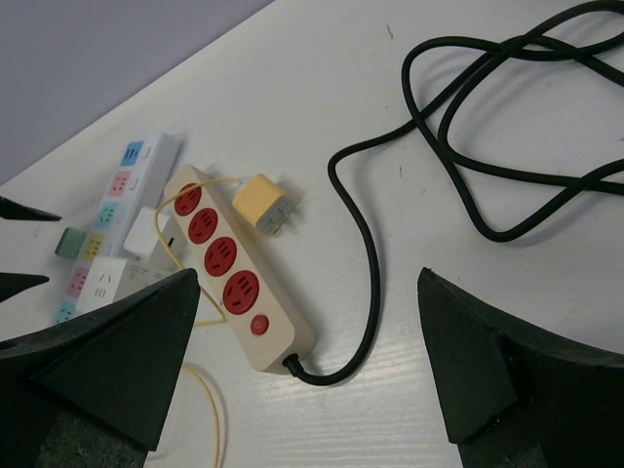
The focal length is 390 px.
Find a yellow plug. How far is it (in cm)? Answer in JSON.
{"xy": [264, 204], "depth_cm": 33.6}
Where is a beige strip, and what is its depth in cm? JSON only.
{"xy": [235, 274], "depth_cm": 32.1}
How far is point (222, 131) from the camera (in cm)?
45.4
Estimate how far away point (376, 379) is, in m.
0.262
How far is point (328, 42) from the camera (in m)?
0.417
